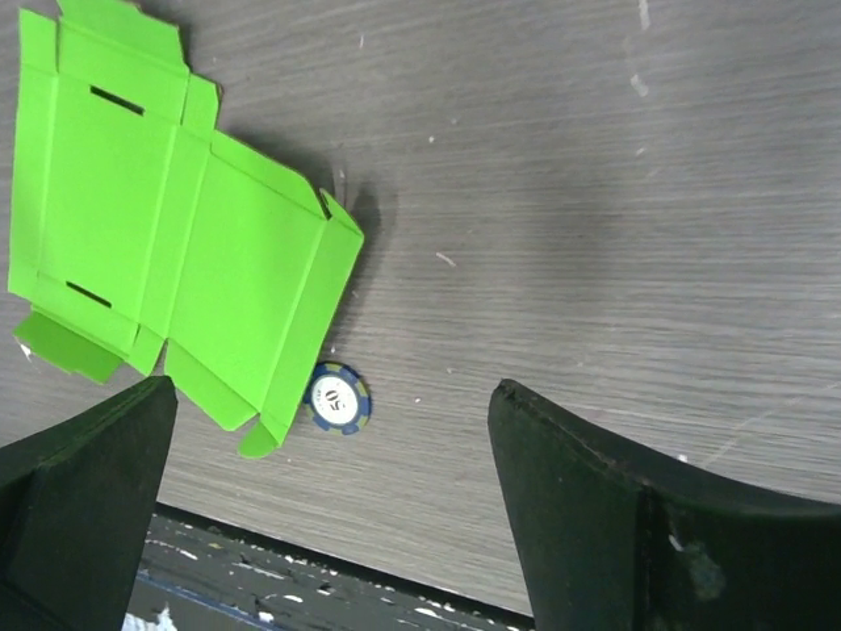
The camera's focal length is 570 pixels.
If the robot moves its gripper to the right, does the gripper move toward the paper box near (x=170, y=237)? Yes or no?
No.
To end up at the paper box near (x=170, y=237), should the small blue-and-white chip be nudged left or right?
left
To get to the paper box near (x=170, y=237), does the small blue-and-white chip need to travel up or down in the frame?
up
